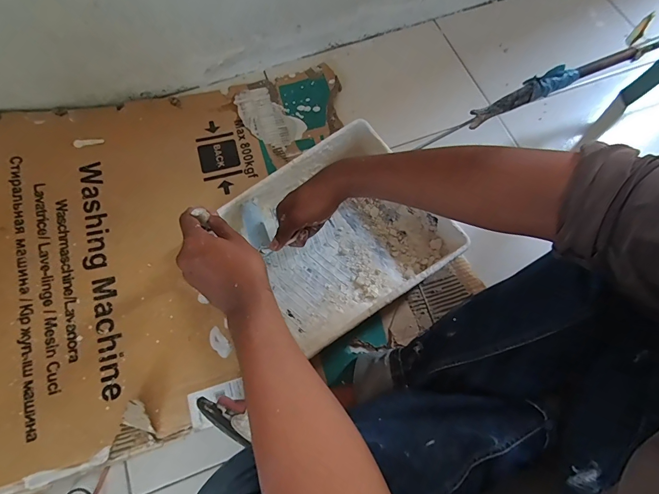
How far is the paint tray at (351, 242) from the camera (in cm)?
58.8
